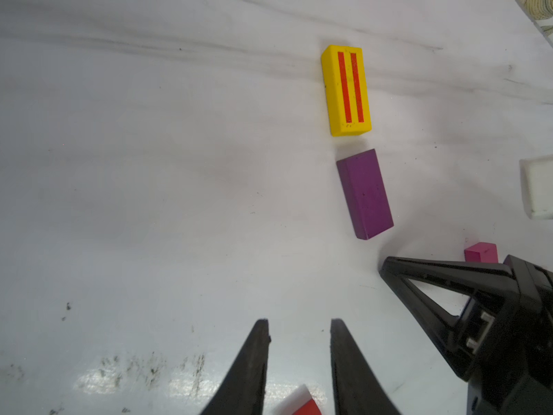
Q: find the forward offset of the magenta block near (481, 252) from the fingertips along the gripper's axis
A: About 4.6in
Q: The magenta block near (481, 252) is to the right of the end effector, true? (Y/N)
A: Y
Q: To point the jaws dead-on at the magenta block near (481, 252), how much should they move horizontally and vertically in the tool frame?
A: Right by 6.8in / down by 2.1in
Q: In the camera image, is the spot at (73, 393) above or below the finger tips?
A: Below
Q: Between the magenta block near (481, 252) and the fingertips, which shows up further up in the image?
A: The magenta block near (481, 252)
